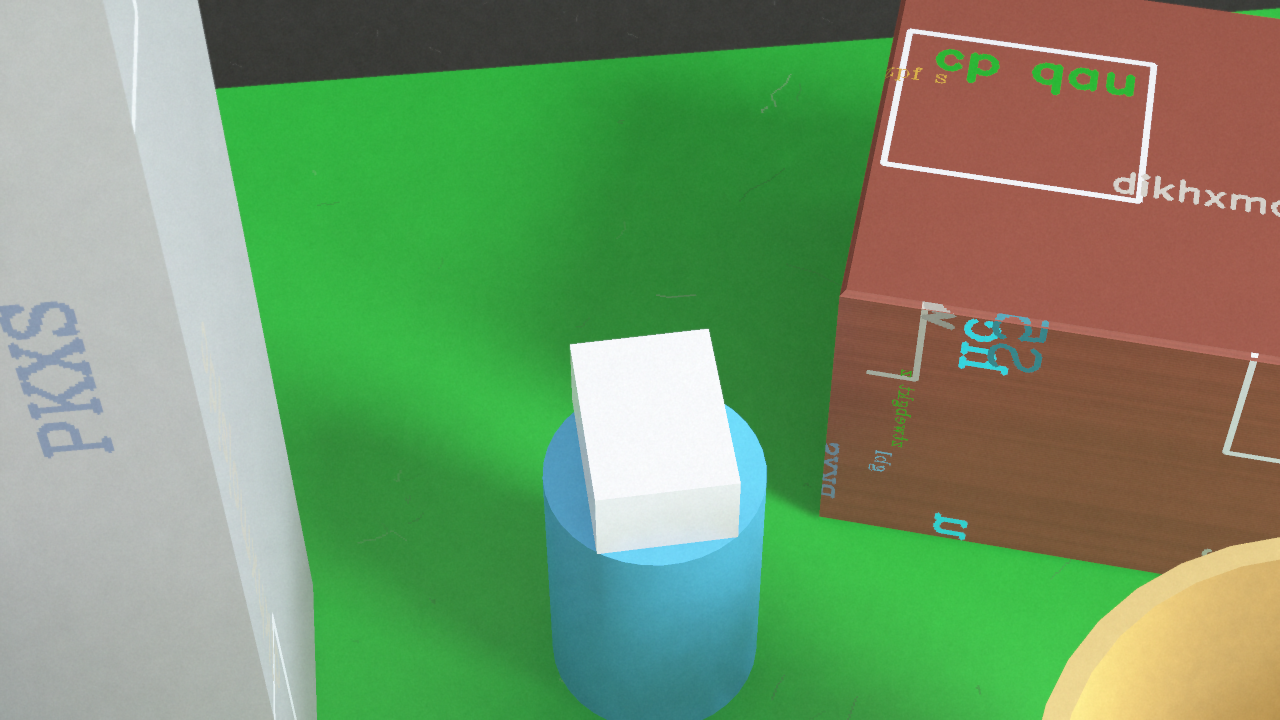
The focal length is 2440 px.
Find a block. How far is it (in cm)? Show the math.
Pixel: (654, 441)
Endpoints: (640, 337), (672, 544)
Span in pixels = √((672 − 640)² + (544 − 337)²) = 209 px
True span ≈ 2.9 cm
Distance from the camera = focal length × true span / span in pixels = 2440 × 2.9 / 209 = 33.9 cm
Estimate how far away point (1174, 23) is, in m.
0.376
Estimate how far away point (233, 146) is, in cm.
43.7
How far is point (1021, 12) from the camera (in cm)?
37.8
